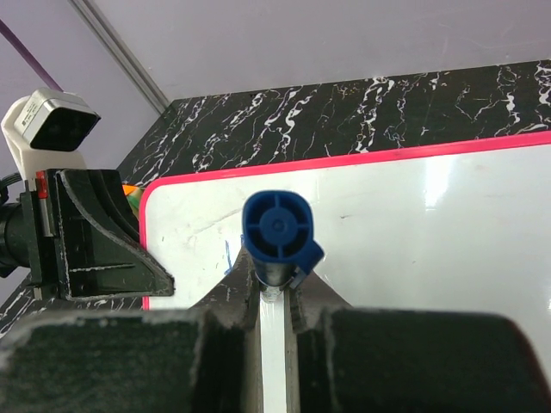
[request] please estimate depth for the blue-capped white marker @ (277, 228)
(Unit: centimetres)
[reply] 6.4 cm.
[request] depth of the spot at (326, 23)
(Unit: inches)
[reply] 20.2 in.
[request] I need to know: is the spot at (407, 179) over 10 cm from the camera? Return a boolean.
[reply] True
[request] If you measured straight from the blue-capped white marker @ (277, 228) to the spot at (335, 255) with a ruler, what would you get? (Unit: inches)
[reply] 5.6 in.
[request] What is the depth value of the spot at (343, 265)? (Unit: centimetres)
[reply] 19.7 cm.
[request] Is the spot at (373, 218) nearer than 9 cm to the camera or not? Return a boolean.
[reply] False
